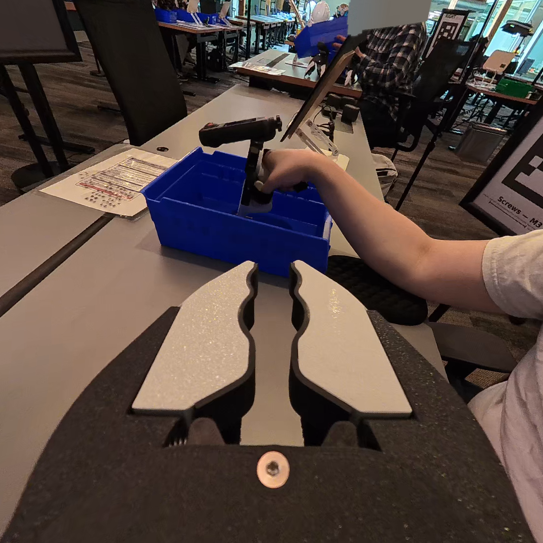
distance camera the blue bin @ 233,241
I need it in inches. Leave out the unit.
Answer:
16.6
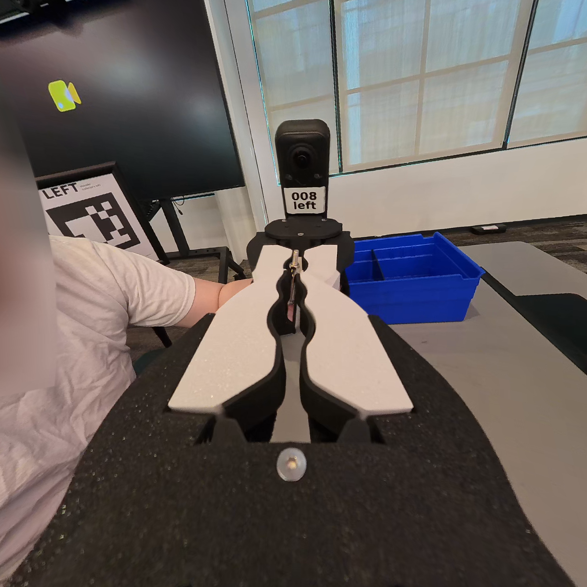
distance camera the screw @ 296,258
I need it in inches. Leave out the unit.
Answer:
7.7
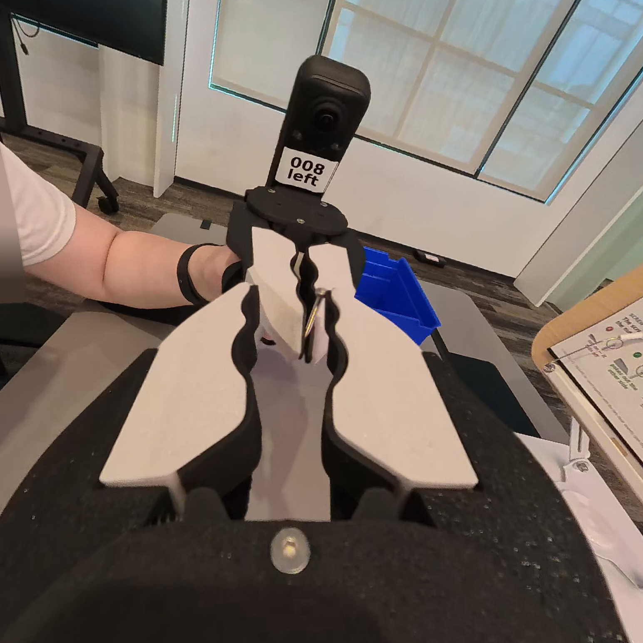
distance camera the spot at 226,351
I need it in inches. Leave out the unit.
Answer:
3.5
